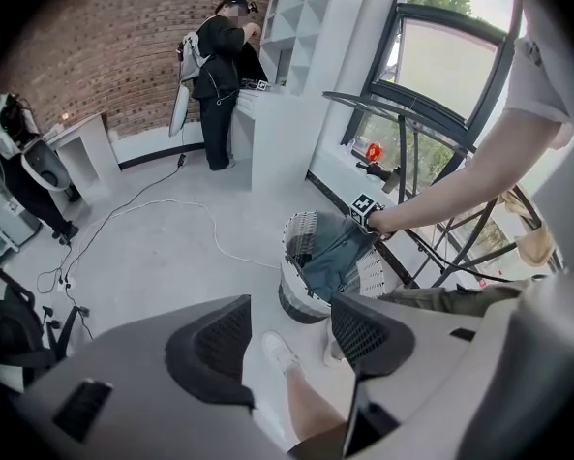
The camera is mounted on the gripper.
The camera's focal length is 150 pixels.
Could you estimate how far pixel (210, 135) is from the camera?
102.3 centimeters.
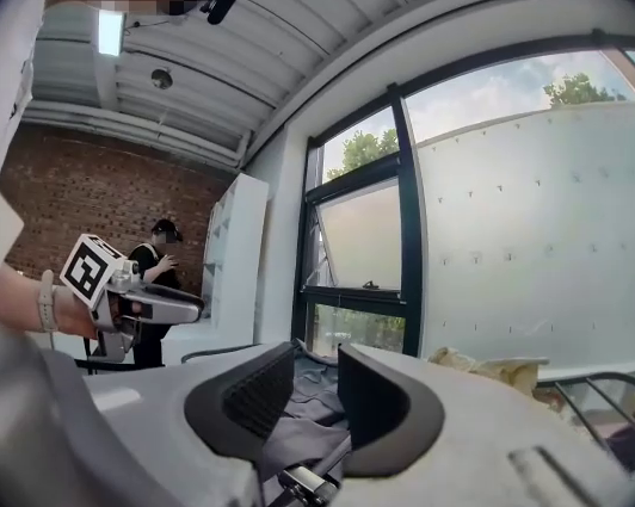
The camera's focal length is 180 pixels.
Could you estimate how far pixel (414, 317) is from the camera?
74.2 centimeters.
